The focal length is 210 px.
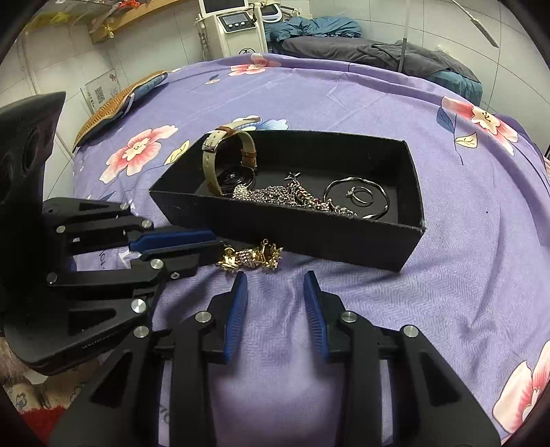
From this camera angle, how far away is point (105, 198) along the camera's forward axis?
9.10 inches

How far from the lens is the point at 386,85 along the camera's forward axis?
29.3 cm

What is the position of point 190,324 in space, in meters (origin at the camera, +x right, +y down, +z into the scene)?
(-0.033, 0.040, 0.072)

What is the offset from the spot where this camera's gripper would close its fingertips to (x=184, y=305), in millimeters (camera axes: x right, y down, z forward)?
(-64, 21, 1)

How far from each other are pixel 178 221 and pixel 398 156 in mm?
194

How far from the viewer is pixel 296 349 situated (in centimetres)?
9.8

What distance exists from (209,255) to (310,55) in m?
1.413

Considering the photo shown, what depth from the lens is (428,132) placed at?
0.671 feet

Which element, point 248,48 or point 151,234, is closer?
point 151,234

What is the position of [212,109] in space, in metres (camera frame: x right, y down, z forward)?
(-0.118, -0.215, 0.350)

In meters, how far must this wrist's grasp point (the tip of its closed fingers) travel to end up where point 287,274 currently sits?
0.008

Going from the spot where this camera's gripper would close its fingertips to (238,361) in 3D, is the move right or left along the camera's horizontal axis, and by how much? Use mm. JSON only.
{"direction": "left", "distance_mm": 21}

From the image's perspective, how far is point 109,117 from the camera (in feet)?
1.157

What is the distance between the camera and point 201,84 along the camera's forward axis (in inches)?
19.38

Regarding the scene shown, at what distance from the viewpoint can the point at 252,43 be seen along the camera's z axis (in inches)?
41.23

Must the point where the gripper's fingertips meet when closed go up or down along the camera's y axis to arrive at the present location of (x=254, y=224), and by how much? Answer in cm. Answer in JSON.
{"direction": "up", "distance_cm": 3.6}

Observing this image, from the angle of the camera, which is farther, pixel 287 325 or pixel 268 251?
pixel 268 251

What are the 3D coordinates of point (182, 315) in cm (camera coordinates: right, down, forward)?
(-6.3, 6.3, 12.6)

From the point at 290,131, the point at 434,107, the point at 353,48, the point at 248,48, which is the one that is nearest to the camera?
the point at 290,131

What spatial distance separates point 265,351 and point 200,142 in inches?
7.67

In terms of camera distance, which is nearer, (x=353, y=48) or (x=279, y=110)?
(x=279, y=110)

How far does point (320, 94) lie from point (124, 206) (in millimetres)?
352

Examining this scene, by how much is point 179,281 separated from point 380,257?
13.9 centimetres

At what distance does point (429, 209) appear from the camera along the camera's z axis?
0.137m

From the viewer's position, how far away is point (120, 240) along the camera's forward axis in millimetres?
109

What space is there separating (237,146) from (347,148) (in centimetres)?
10.4

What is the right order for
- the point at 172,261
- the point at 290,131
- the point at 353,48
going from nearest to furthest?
the point at 172,261 < the point at 290,131 < the point at 353,48
